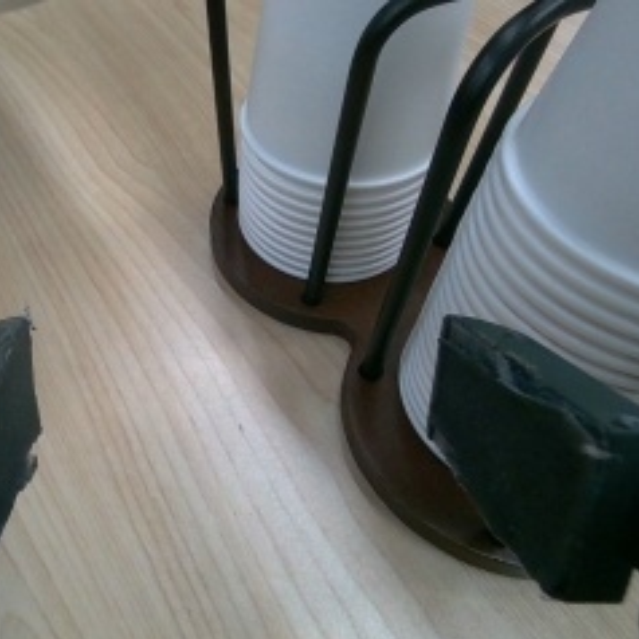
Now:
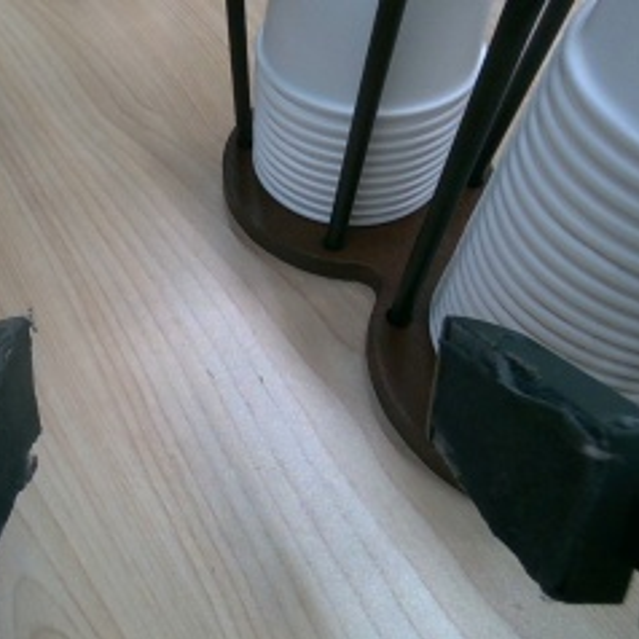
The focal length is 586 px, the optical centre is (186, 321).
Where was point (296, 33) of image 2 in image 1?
[275, 111]
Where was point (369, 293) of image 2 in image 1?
[344, 347]
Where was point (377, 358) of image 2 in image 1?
[349, 410]
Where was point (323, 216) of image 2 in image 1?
[302, 272]
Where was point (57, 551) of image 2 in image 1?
[43, 591]
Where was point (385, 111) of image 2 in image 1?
[353, 182]
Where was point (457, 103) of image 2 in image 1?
[424, 176]
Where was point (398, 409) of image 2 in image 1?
[368, 460]
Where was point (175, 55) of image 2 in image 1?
[170, 111]
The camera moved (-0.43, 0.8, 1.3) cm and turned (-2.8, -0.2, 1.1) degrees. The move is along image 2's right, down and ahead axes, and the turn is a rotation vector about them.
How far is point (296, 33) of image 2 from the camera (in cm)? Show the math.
Same point in image 1: (275, 111)
Lens distortion: small
Corrected for the turn = (275, 111) rotated by (2.8, 0.2, -1.1) degrees = (274, 76)
Disparity in y = 76 - 33 = 43 px
Pixels from centre = 76 - 321 = -245 px
Depth = (focal length * move down - pixels from centre * move ahead) / disparity = (586 * 0.8 - (-245) * 1.3) / 43 = (468.8 - (-318.5)) / 43 = 787.3 / 43 = 18.3 cm
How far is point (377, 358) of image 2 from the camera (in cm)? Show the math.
Same point in image 1: (349, 410)
Lens distortion: small
Corrected for the turn = (349, 410) rotated by (2.8, 0.2, -1.1) degrees = (352, 378)
Disparity in x = 352 - 377 = -25 px
Pixels from centre = 352 - 186 = 166 px
Depth = (focal length * move right - pixels from centre * move ahead) / disparity = (586 * (-0.43) - 166 * 1.3) / (-25) = (-251.98 - 215.8) / (-25) = -467.78 / (-25) = 18.7 cm
